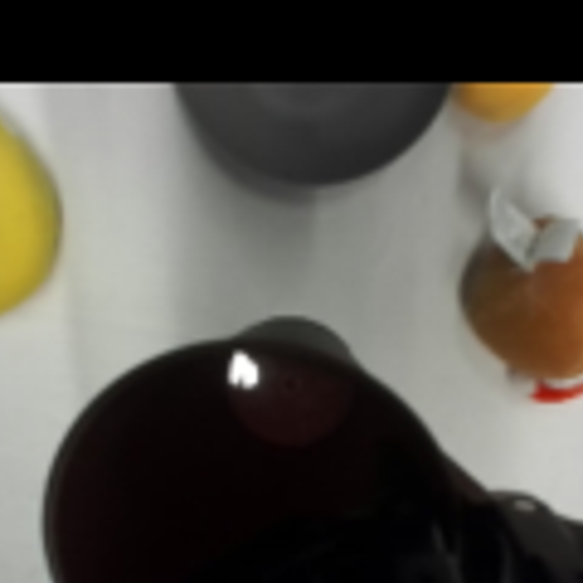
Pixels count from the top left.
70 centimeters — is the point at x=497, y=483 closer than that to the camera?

yes

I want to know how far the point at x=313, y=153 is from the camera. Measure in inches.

15.9 inches

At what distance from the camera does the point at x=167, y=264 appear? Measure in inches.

17.4 inches

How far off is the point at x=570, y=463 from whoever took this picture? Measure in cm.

48.4 centimeters

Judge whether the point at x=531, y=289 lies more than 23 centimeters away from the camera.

yes

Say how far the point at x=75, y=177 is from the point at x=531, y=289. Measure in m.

0.318 meters

